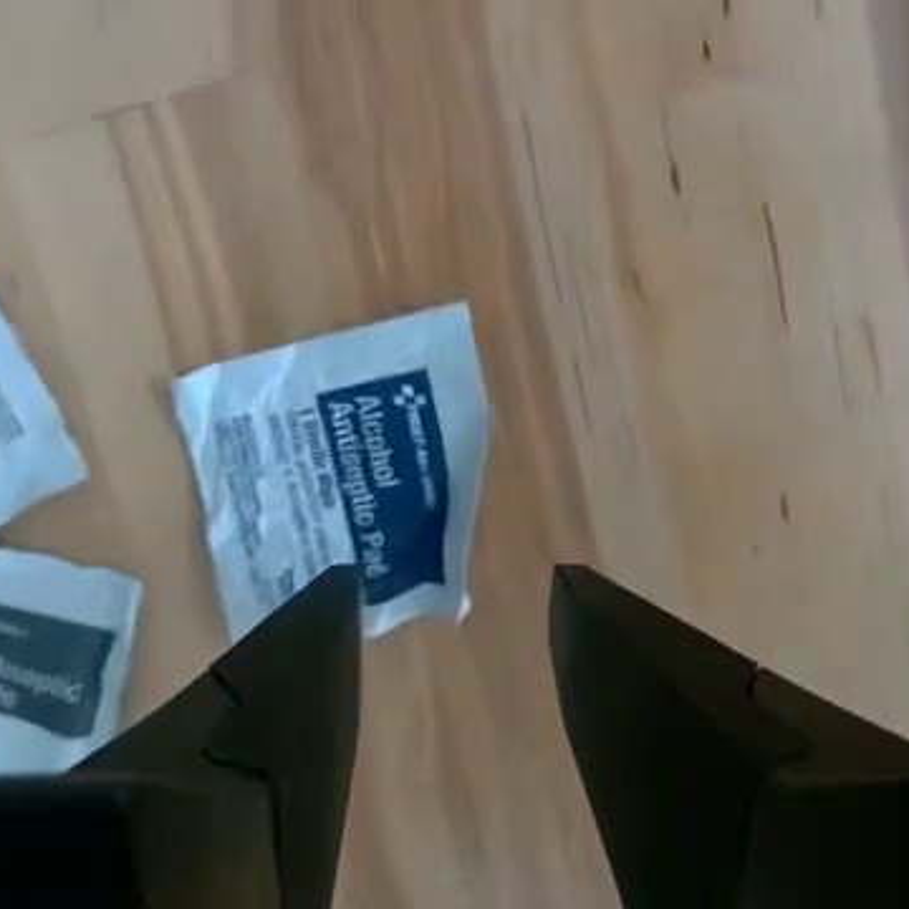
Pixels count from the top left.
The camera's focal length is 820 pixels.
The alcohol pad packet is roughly 4.9 centimeters across.
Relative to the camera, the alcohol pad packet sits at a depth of 13.8 centimeters.
